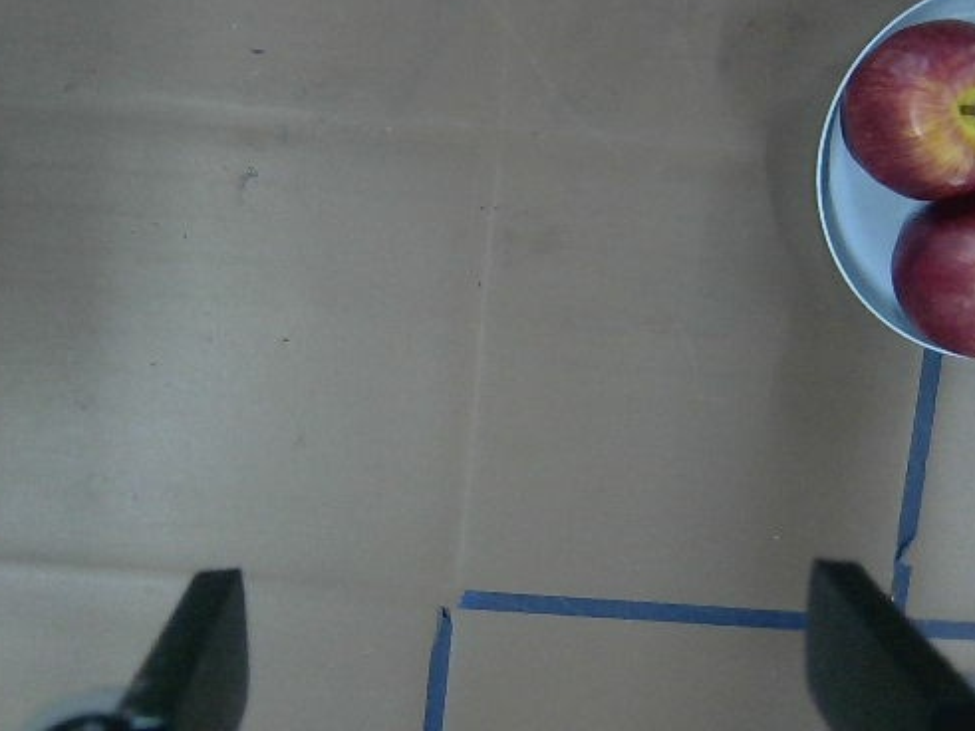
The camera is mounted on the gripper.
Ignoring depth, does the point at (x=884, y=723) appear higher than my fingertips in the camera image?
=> no
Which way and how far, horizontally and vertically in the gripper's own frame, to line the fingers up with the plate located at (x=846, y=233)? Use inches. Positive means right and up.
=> (7.2, 1.4)
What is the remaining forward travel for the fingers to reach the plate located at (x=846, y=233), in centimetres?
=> 30.3
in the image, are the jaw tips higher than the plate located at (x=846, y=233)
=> no
